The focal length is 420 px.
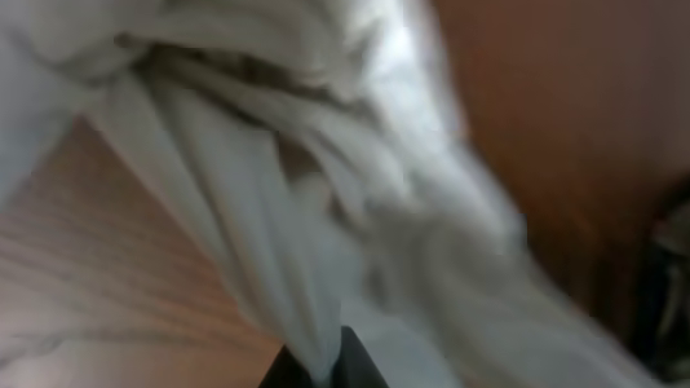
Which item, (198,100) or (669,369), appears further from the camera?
(669,369)

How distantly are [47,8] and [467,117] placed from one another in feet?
0.863

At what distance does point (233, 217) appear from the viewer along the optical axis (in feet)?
0.703

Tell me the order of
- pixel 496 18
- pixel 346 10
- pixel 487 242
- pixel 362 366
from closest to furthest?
pixel 362 366, pixel 346 10, pixel 496 18, pixel 487 242

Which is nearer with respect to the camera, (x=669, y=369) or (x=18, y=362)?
(x=18, y=362)

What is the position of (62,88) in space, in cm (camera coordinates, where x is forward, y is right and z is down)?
(17.0, -11.9, -4.4)

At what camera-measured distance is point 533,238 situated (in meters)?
0.400

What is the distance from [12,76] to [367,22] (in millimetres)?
175

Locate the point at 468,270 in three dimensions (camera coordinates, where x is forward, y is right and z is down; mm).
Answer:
(337, 97, 61)

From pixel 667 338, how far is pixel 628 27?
34.4 centimetres

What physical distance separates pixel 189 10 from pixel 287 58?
5.2 centimetres

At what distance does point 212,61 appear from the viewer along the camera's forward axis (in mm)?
202

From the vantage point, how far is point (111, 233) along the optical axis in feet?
0.643

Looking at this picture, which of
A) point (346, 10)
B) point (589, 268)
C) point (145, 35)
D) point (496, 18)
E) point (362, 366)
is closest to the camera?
point (362, 366)

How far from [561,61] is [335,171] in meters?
0.250

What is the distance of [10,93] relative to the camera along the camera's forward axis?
0.159 metres

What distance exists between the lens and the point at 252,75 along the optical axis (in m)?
0.214

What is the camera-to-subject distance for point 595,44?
0.396 metres

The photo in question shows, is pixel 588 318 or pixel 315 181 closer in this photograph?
pixel 315 181

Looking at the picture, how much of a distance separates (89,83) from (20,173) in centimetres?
4.9

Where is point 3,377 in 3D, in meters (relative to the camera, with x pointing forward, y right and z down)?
(0.181, -0.156, 0.084)

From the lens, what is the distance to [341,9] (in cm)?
23.1

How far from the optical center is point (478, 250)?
1.124 ft
